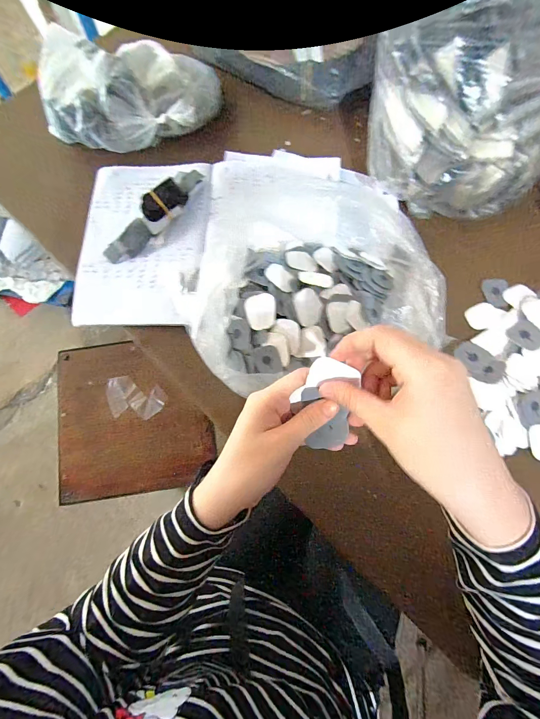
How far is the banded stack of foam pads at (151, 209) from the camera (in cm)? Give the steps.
Edges: (193, 169), (114, 264)
Physical span ≈ 16.5 cm
Apparent span = √((193 − 114)² + (264 − 169)²) = 124 px
Focal length ≈ 320 px
Distance from the camera = focal length × physical span ÷ apparent span = 320 × 16.5 ÷ 124 = 42.6 cm
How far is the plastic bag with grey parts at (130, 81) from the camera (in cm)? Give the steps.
Edges: (37, 80), (220, 111)
Physical span ≈ 27.1 cm
Apparent span = √((220 − 37)² + (111 − 80)²) = 186 px
Distance from the camera = focal length × physical span ÷ apparent span = 320 × 27.1 ÷ 186 = 46.6 cm
